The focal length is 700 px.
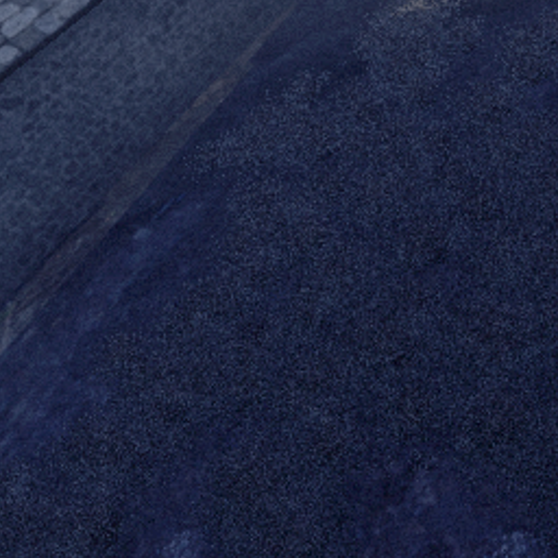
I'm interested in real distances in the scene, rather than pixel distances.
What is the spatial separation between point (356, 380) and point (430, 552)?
74.5 inches

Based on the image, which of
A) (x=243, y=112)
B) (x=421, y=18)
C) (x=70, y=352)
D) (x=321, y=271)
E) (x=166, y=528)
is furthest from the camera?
(x=243, y=112)

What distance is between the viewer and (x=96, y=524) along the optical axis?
7.82 metres

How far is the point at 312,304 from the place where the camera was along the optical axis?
8295mm

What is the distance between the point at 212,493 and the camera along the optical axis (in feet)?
23.0

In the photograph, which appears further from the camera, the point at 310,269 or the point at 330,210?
the point at 330,210

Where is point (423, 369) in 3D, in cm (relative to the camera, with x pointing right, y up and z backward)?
(145, -87, -679)

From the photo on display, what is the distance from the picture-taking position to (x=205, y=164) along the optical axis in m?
12.3

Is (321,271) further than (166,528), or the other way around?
(321,271)

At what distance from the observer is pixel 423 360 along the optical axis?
682 centimetres

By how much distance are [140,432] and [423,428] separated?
343 centimetres

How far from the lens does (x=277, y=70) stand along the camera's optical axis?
1419cm

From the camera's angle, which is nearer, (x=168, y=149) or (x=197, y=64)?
(x=168, y=149)

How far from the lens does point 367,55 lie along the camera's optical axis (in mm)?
12065

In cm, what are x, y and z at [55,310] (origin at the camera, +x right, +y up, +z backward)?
(-338, -43, -1165)

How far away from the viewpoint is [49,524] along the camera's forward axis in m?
7.87

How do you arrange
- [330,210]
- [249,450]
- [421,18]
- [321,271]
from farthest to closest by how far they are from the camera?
[421,18] > [330,210] > [321,271] > [249,450]

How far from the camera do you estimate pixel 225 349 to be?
8412 millimetres

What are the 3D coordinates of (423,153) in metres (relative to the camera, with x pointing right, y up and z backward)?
(2.04, 1.75, -9.34)

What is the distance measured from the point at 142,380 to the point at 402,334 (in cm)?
349

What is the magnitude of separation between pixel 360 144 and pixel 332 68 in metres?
3.47

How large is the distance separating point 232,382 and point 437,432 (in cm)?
289

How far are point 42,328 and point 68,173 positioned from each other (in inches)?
126
